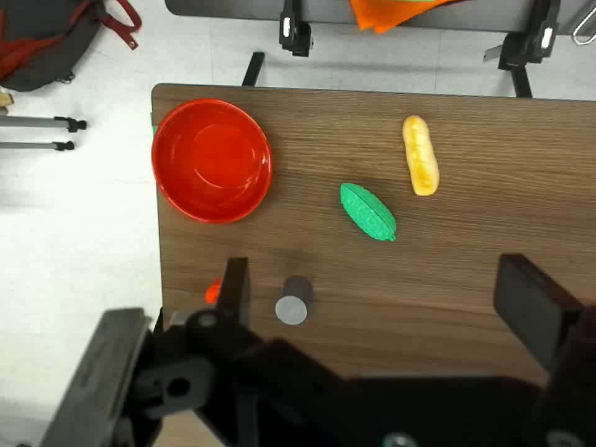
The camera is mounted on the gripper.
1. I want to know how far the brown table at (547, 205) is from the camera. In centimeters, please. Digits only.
58
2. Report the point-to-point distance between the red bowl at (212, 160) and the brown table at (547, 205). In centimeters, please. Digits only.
44
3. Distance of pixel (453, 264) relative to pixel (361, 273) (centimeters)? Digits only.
12
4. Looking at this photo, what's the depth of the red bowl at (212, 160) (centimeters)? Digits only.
63
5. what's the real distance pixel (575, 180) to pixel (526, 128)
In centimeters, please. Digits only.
9
